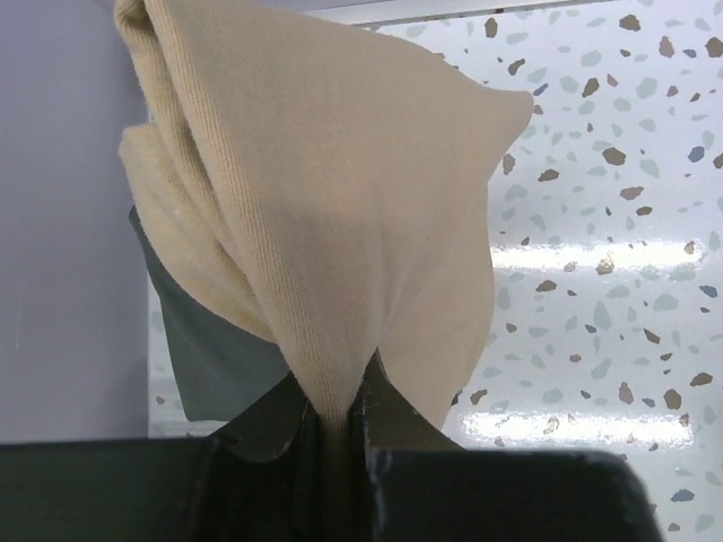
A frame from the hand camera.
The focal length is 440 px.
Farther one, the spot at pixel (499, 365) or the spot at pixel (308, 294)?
The spot at pixel (499, 365) sits farther back.
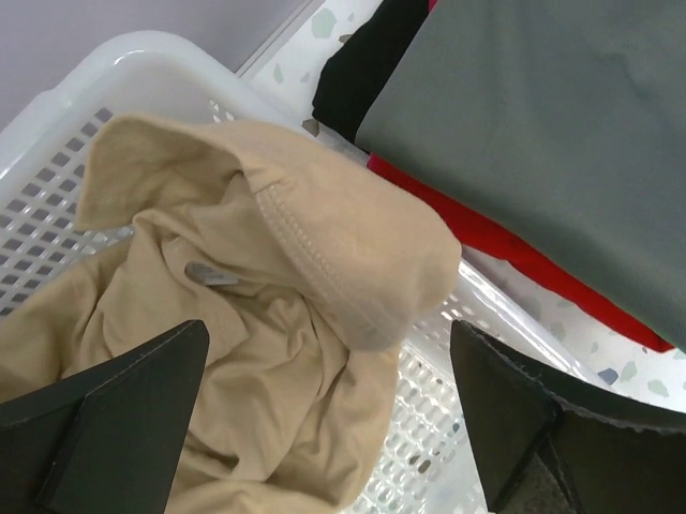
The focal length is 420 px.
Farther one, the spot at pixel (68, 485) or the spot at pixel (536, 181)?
The spot at pixel (536, 181) sits farther back.
